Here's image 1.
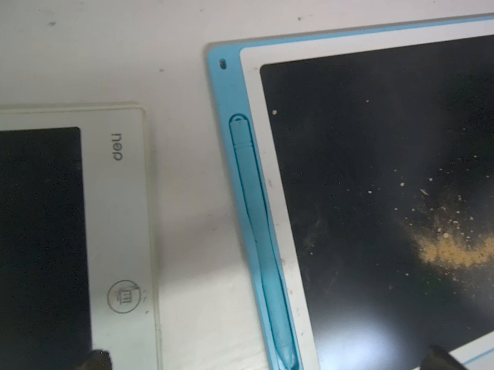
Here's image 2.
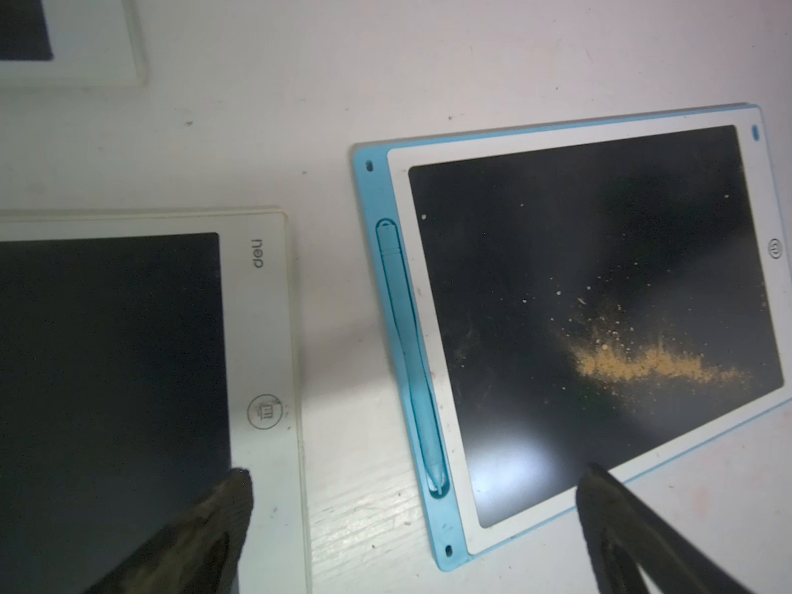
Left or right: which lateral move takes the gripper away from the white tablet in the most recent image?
left

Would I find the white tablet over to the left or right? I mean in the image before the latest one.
right

